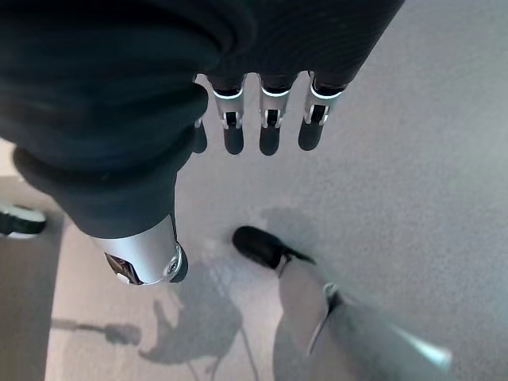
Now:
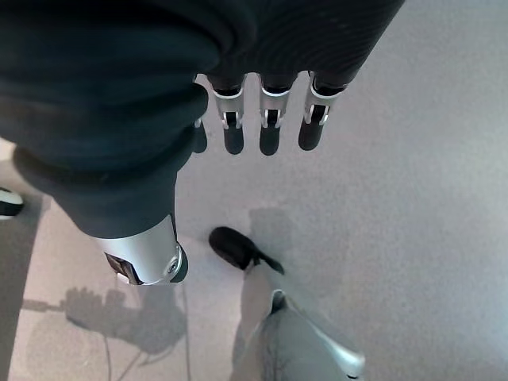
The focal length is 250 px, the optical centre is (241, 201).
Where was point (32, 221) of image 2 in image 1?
[55, 237]
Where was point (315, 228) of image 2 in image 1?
[345, 218]
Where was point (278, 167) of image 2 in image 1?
[298, 158]
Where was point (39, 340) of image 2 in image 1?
[70, 358]
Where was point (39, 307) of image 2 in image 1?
[68, 325]
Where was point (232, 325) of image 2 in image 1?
[266, 330]
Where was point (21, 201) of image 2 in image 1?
[43, 218]
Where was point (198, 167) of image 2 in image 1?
[214, 167]
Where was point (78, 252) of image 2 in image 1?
[103, 264]
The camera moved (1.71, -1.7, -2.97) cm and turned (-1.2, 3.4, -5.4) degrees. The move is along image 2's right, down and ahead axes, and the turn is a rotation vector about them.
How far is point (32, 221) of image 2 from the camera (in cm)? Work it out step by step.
Match in image 1: (55, 237)
Lens distortion: small
With the camera's turn undone = (55, 237) rotated by (1.2, -3.4, 5.4) degrees = (29, 214)
Parallax in y = 214 - 221 = -7 px, too small to triangulate
Estimated depth: about 63.7 cm
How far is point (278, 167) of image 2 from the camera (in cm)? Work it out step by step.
Match in image 1: (298, 158)
Lens distortion: small
With the camera's turn undone = (298, 158) rotated by (1.2, -3.4, 5.4) degrees = (287, 158)
Parallax in x = 287 - 278 = 9 px, too small to triangulate
Estimated depth: about 63.4 cm
